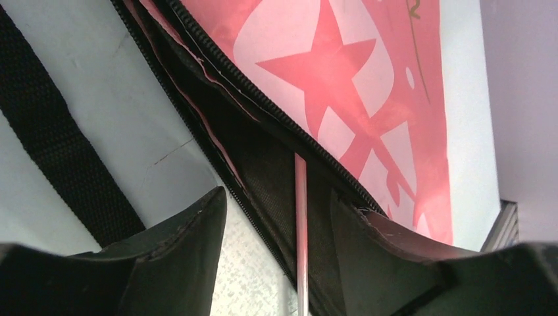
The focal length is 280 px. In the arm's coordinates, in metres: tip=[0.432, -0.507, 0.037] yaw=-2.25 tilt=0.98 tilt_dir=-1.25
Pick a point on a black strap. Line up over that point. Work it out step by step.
Black strap: at (33, 106)
Where the gripper would land: (266, 189)
Error right in the picture ≈ -0.096 m
Error up in the picture ≈ 0.042 m
Picture right, in the arm's axes = (cos(yaw), sin(yaw)) = (cos(-2.25), sin(-2.25)) = (-0.628, -0.778)
Picture up, in the arm's axes = (-sin(yaw), cos(yaw)) = (0.778, -0.628)
Move = error right × picture right + error up × picture up = -0.096 × (-0.628, -0.778) + 0.042 × (0.778, -0.628) = (0.093, 0.048) m
Target = tip + move = (0.432, -0.507) + (0.093, 0.048) = (0.525, -0.459) m
Distance to move = √(0.093² + 0.048²) = 0.105 m
Lined up already (within 0.02 m)? 0.105 ≥ 0.02, so no
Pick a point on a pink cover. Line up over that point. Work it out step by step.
Pink cover: at (339, 57)
Where the gripper would land: (266, 189)
Error right in the picture ≈ 0.069 m
Error up in the picture ≈ 0.082 m
Picture right, in the arm's axes = (cos(yaw), sin(yaw)) = (cos(-2.25), sin(-2.25)) = (-0.628, -0.778)
Picture up, in the arm's axes = (-sin(yaw), cos(yaw)) = (0.778, -0.628)
Move = error right × picture right + error up × picture up = 0.069 × (-0.628, -0.778) + 0.082 × (0.778, -0.628) = (0.020, -0.105) m
Target = tip + move = (0.432, -0.507) + (0.020, -0.105) = (0.452, -0.612) m
Distance to move = √(0.020² + (-0.105)²) = 0.107 m
Lined up already (within 0.02 m)? 0.107 ≥ 0.02, so no
